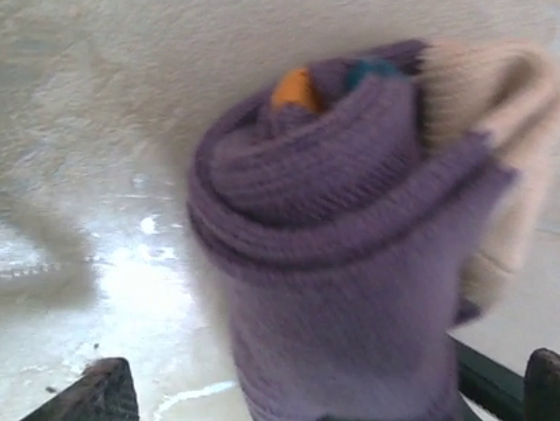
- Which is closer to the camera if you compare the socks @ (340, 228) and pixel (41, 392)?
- The socks @ (340, 228).
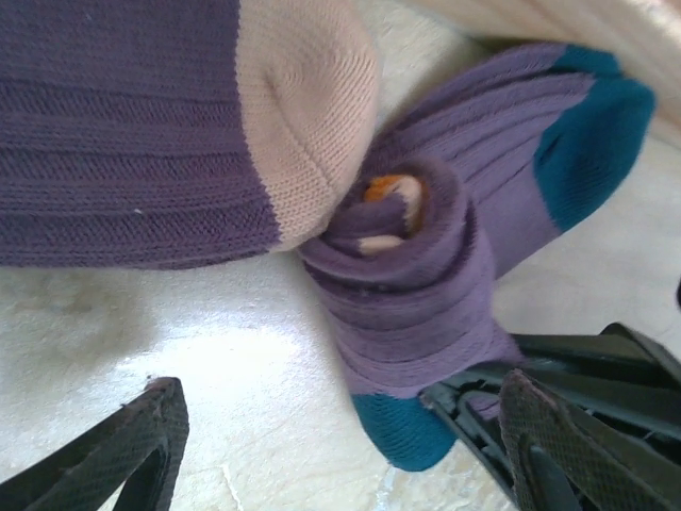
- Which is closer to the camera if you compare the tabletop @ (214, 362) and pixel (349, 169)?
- Pixel (349, 169).
